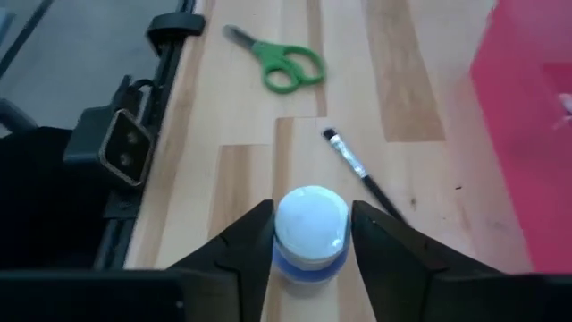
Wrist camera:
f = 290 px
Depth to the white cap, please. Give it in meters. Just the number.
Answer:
0.108
